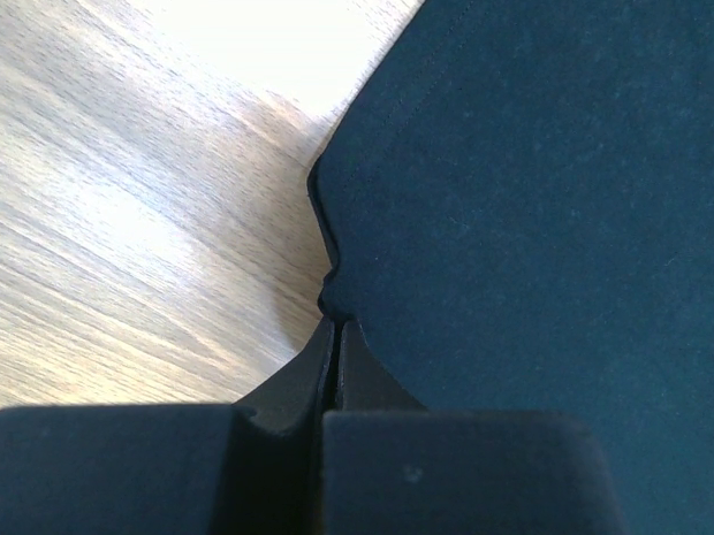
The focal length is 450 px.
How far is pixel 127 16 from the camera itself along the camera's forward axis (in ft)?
0.489

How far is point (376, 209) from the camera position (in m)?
0.184

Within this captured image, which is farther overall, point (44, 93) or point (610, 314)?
point (610, 314)

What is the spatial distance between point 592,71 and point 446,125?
0.064m

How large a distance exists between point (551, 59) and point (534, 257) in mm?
82

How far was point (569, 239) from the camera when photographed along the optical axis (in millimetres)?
204

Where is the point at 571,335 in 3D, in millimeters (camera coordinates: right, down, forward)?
(106, 34, 221)

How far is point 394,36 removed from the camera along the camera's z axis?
6.54 inches

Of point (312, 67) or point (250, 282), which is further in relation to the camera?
point (250, 282)

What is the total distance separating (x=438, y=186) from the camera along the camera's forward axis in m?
0.185

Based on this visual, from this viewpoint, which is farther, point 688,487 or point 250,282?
point 688,487

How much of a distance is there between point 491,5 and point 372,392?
154 millimetres

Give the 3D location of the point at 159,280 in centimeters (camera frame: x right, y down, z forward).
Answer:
(-7.9, 0.5, 17.9)

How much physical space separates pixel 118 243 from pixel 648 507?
32.5 centimetres

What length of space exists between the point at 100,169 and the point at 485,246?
156 mm

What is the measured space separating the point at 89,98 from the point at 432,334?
0.164m

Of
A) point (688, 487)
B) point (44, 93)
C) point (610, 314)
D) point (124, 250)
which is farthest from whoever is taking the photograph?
point (688, 487)

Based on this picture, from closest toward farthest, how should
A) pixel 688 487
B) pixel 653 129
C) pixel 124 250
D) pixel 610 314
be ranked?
pixel 124 250
pixel 653 129
pixel 610 314
pixel 688 487

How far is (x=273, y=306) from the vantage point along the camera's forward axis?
7.56 inches

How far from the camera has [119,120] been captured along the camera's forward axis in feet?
0.521

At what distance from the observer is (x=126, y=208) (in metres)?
0.169

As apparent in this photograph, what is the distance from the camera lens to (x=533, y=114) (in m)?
0.182

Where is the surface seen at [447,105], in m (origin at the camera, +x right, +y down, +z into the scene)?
(0.035, -0.063, 0.175)
